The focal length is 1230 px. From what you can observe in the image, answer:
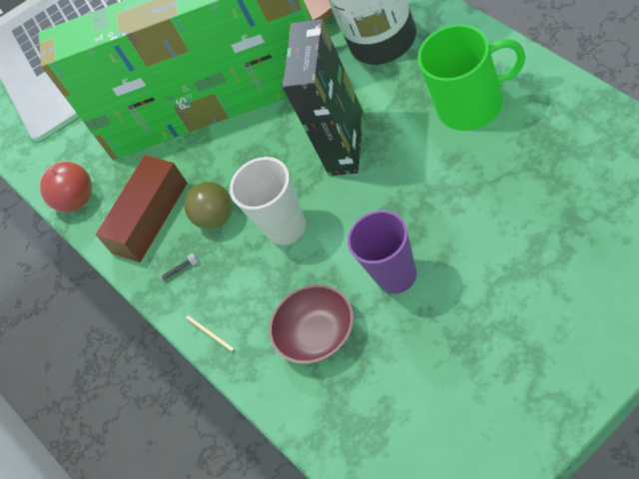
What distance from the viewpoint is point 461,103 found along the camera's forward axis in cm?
137.7

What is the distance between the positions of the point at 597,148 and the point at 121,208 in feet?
1.823

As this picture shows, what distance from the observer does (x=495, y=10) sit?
244.0 cm

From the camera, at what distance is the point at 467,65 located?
1438 mm

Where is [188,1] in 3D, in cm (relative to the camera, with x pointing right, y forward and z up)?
(-14.9, 139.4, 27.0)

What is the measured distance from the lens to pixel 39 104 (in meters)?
1.642

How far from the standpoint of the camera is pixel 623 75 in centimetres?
226.4

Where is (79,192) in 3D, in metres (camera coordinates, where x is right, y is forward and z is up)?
(-0.293, 1.500, 0.058)

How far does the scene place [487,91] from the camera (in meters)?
1.378

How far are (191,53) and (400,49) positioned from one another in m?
0.258

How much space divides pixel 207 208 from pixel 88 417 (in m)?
0.933

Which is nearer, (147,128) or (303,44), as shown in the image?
(303,44)

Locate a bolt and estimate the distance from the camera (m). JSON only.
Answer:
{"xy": [181, 266], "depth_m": 1.430}

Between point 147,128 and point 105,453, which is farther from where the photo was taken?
point 105,453

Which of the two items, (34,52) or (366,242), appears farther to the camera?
(34,52)

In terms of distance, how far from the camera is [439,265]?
4.381 ft

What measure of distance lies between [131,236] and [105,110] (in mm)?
167

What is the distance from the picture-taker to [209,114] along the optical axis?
60.17 inches
